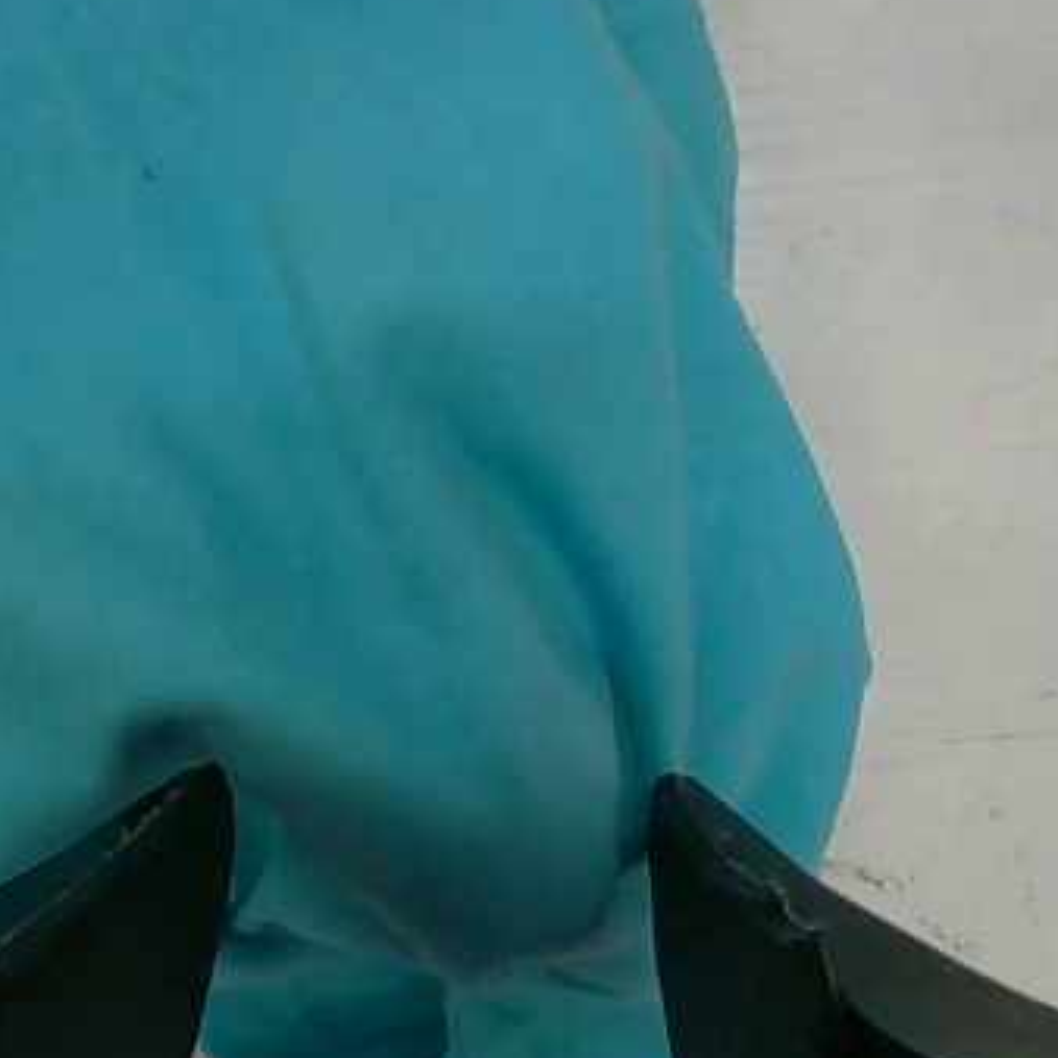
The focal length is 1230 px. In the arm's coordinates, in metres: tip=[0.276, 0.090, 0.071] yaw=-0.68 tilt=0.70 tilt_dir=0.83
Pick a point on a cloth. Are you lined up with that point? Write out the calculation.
Cloth: pixel (89, 345)
Spot straight below the gripper: (437, 795)
Offset right in the image ≈ -0.040 m
Offset up in the image ≈ 0.055 m
Image right, in the arm's axes = (cos(yaw), sin(yaw)) = (cos(-0.68), sin(-0.68)) = (0.778, -0.629)
Image up, in the arm's axes = (-sin(yaw), cos(yaw)) = (0.629, 0.778)
Move = offset right × image right + offset up × image up = -0.040 × (0.778, -0.629) + 0.055 × (0.629, 0.778) = (0.003, 0.068) m
Target = tip + move = (0.276, 0.090) + (0.003, 0.068) = (0.279, 0.158) m
Length of the move = √(0.003² + 0.068²) = 0.068 m
Lined up (within 0.02 m)? 0.068 ≥ 0.02, so no
